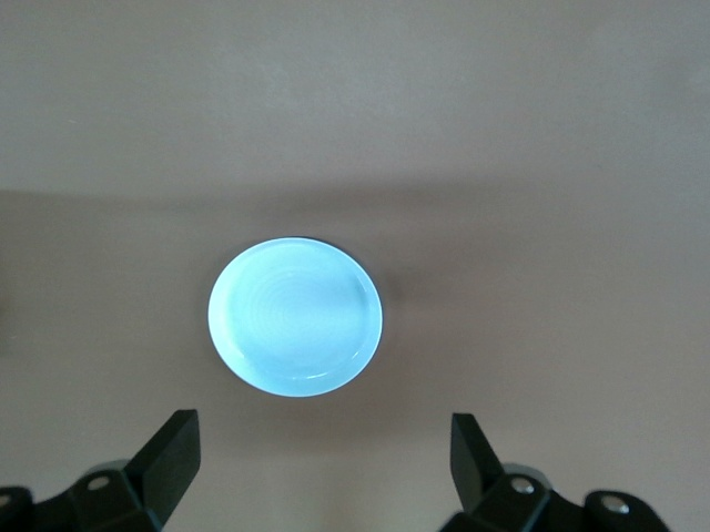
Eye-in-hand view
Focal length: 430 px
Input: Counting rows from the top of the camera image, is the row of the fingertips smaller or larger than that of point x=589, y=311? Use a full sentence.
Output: The row number is larger for the fingertips.
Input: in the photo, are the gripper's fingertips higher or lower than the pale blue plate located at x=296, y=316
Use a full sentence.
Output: In the photo, the gripper's fingertips appear lower than the pale blue plate located at x=296, y=316.
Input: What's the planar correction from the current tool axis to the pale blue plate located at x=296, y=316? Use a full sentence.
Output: To line the gripper up with the pale blue plate located at x=296, y=316 in its own frame, it should move 5.4 centimetres left and 3.1 centimetres down.
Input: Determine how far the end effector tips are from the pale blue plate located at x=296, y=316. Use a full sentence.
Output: Right now, the pale blue plate located at x=296, y=316 is 31.8 centimetres from the gripper tips.
